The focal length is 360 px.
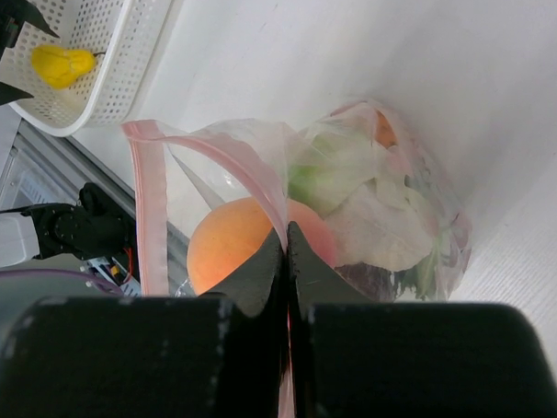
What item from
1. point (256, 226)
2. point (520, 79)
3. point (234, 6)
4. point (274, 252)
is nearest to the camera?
point (274, 252)

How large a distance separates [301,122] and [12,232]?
35.4 cm

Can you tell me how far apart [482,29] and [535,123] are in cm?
10.7

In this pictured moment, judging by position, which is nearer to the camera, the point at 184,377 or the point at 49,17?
the point at 184,377

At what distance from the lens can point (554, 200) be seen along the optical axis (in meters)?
0.331

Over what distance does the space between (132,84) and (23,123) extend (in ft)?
0.979

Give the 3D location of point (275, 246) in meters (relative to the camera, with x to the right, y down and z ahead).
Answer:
(-0.001, 0.012, 0.120)

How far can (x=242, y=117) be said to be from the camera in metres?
0.470

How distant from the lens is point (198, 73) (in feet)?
1.629

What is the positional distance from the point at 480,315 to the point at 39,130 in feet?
2.535

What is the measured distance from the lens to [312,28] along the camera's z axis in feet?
1.392

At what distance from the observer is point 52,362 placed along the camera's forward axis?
32mm

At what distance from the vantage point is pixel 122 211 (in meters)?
0.558

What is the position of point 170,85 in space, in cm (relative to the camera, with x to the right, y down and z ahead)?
(-15.5, -17.8, 51.8)

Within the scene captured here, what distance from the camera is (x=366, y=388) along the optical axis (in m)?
0.030

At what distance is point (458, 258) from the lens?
355 mm

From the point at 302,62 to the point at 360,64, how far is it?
2.81 inches

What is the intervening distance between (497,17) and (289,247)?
1.209ft

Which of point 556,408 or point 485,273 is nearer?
point 556,408

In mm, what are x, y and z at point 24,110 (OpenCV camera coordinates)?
(-363, -141, 515)

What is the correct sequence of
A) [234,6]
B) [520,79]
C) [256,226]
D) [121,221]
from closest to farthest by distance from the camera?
[256,226] → [520,79] → [234,6] → [121,221]

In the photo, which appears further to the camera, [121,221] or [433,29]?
[121,221]

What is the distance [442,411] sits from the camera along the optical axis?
0.029 metres
